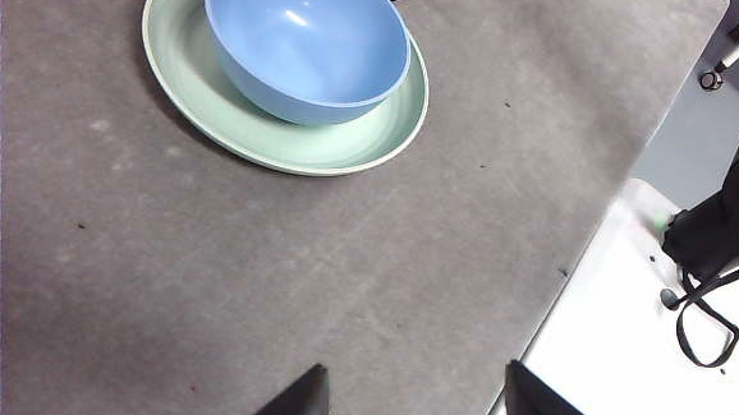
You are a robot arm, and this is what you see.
The left/right displacement of the blue bowl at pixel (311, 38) relative to the tool tip is 8 cm to the left.
The side offset from the fingertips to the green plate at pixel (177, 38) works out to 16 cm to the left.
The distance between the lens and the green plate is 39 cm.
